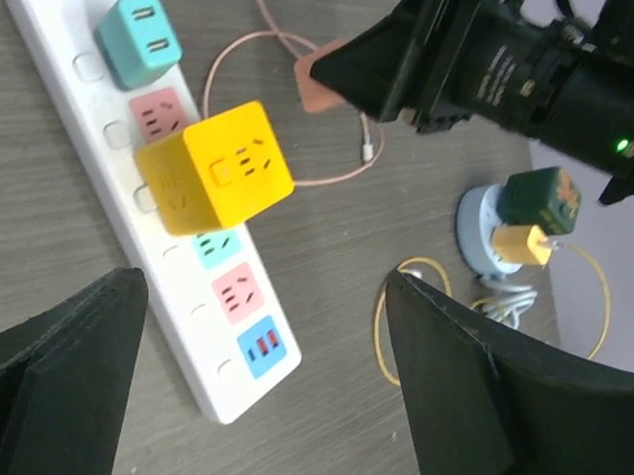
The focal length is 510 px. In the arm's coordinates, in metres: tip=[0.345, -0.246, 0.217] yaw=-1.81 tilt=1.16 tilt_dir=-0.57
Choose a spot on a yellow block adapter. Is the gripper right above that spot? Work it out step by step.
Yellow block adapter: at (218, 172)
Where the gripper would land: (67, 292)
Gap right in the picture ≈ 0.048 m
Gap up in the picture ≈ 0.062 m
Picture right, in the arm's axes = (cos(yaw), sin(yaw)) = (cos(-1.81), sin(-1.81)) = (-0.237, -0.972)
Picture up, in the arm's axes = (-sin(yaw), cos(yaw)) = (0.972, -0.237)
Move = gap right * picture right + gap up * picture up = 0.048 * (-0.237, -0.972) + 0.062 * (0.972, -0.237) = (0.049, -0.061) m
New position = tip + move = (0.345, -0.246) + (0.049, -0.061) = (0.394, -0.307) m
Distance to move = sqrt(0.049^2 + (-0.061)^2) = 0.078 m
Lined up (within 0.02 m)? 0.078 >= 0.02, so no
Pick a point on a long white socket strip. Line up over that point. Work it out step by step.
Long white socket strip: at (59, 3)
Where the gripper would land: (67, 292)
Gap right in the picture ≈ -0.025 m
Gap up in the picture ≈ 0.163 m
Picture right, in the arm's axes = (cos(yaw), sin(yaw)) = (cos(-1.81), sin(-1.81)) = (-0.237, -0.972)
Picture up, in the arm's axes = (-sin(yaw), cos(yaw)) = (0.972, -0.237)
Move = gap right * picture right + gap up * picture up = -0.025 * (-0.237, -0.972) + 0.163 * (0.972, -0.237) = (0.164, -0.014) m
New position = tip + move = (0.345, -0.246) + (0.164, -0.014) = (0.509, -0.260) m
Distance to move = sqrt(0.164^2 + (-0.014)^2) = 0.165 m
Lined up already (within 0.02 m)? 0.165 >= 0.02, so no
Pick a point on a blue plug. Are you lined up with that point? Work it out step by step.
Blue plug: at (137, 39)
Where the gripper would land: (67, 292)
Gap right in the picture ≈ 0.005 m
Gap up in the picture ≈ 0.130 m
Picture right, in the arm's axes = (cos(yaw), sin(yaw)) = (cos(-1.81), sin(-1.81)) = (-0.237, -0.972)
Picture up, in the arm's axes = (-sin(yaw), cos(yaw)) = (0.972, -0.237)
Move = gap right * picture right + gap up * picture up = 0.005 * (-0.237, -0.972) + 0.130 * (0.972, -0.237) = (0.125, -0.036) m
New position = tip + move = (0.345, -0.246) + (0.125, -0.036) = (0.470, -0.282) m
Distance to move = sqrt(0.125^2 + (-0.036)^2) = 0.130 m
Lined up (within 0.02 m)? 0.130 >= 0.02, so no
